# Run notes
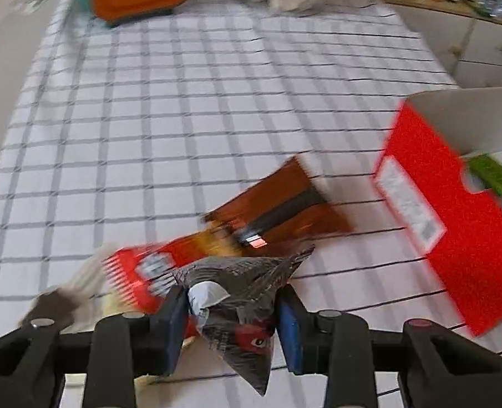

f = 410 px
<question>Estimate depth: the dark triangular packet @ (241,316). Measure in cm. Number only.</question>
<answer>12.5</answer>
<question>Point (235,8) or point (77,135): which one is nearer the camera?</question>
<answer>point (77,135)</answer>
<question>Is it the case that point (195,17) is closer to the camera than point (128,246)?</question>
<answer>no</answer>
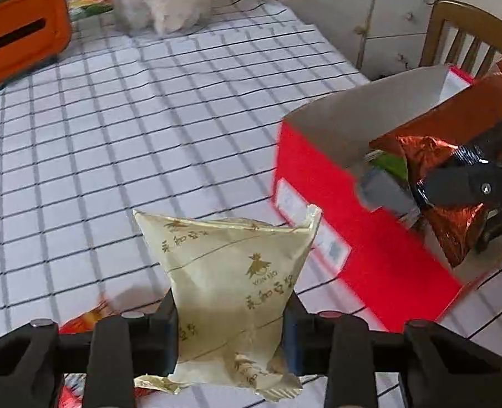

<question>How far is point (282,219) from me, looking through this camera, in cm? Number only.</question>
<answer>42.0</answer>
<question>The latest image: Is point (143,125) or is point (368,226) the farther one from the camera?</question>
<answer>point (143,125)</answer>
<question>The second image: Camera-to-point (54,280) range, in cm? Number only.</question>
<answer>35.0</answer>
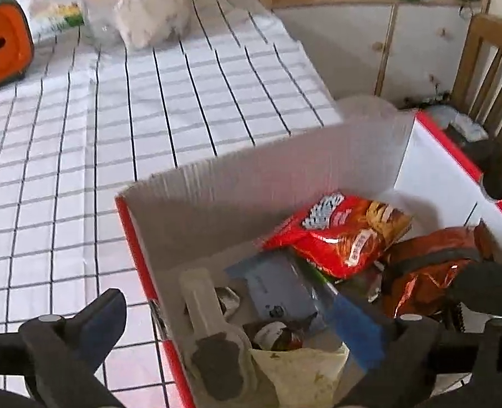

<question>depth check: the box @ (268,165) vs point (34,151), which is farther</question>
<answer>point (34,151)</answer>
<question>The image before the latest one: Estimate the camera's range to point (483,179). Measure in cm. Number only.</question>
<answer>14.8</answer>
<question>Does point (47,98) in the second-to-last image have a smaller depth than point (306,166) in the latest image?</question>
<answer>no</answer>
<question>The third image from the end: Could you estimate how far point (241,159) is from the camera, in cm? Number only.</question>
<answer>43.7</answer>
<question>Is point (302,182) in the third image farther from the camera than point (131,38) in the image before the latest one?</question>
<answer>no</answer>
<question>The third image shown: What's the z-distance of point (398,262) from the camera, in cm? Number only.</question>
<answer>30.9</answer>
